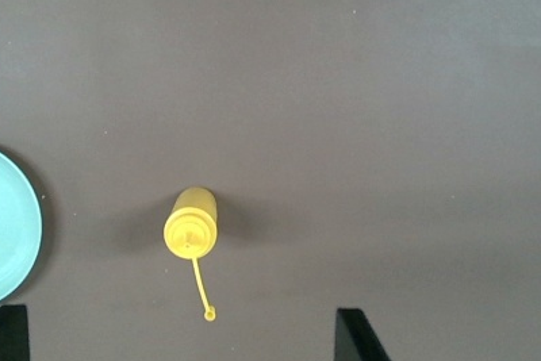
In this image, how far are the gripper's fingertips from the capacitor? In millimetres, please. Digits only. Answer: No capacitor in this image.
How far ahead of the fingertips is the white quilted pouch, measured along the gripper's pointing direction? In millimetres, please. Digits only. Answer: No white quilted pouch in this image.
